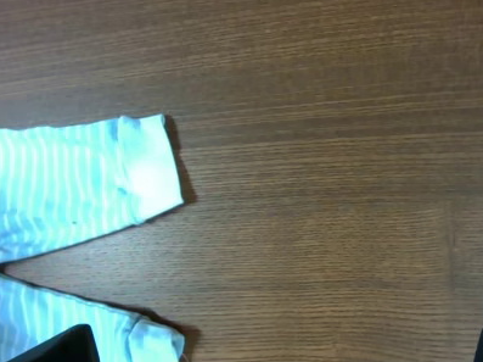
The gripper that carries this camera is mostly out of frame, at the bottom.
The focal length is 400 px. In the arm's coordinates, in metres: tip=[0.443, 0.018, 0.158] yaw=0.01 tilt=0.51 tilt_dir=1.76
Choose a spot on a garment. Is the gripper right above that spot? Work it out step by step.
Garment: pixel (22, 191)
Spot straight below the gripper: (321, 272)
Error right in the image: about -0.223 m
Error up in the image: about 0.054 m
Image right, in the arm's axes = (cos(yaw), sin(yaw)) = (cos(0.01), sin(0.01)) = (1.000, 0.010)
Image up, in the arm's axes = (-sin(yaw), cos(yaw)) = (-0.010, 1.000)
Move = error right * image right + error up * image up = -0.223 * (1.000, 0.010) + 0.054 * (-0.010, 1.000) = (-0.224, 0.052) m
Goal = tip + move = (0.443, 0.018) + (-0.224, 0.052) = (0.219, 0.070) m
Length of the move = sqrt((-0.224)^2 + 0.052^2) = 0.230 m
Lined up (within 0.02 m)? 0.230 >= 0.02, so no
